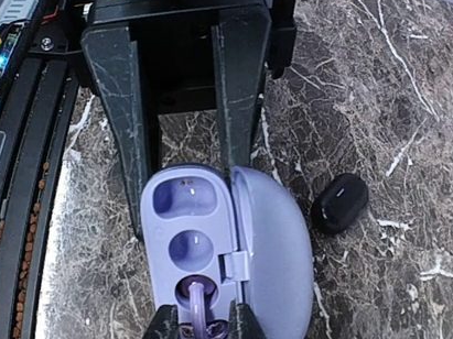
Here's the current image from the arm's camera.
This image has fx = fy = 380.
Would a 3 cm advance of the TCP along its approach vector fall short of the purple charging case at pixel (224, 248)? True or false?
false
